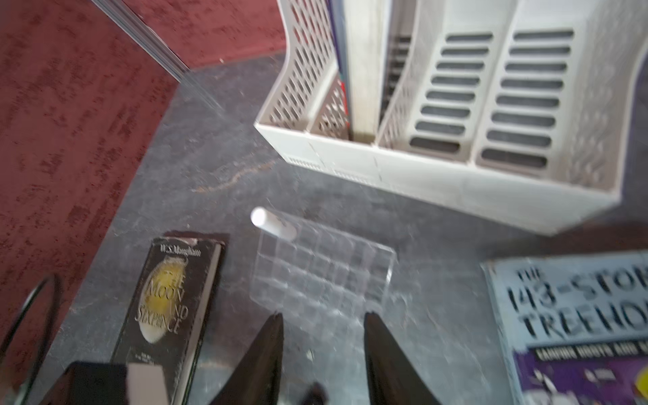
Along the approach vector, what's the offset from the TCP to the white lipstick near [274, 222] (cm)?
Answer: 13.9 cm
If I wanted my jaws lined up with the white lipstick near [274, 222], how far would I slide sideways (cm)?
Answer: 4.9 cm to the left
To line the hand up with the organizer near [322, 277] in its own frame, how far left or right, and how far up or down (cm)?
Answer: 0.1 cm to the right, 12.0 cm down
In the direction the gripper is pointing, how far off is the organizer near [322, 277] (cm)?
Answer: 14.8 cm
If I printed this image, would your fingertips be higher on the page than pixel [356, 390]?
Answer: yes
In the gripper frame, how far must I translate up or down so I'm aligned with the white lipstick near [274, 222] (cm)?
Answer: 4.0 cm down
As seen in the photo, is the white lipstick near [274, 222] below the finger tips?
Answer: no
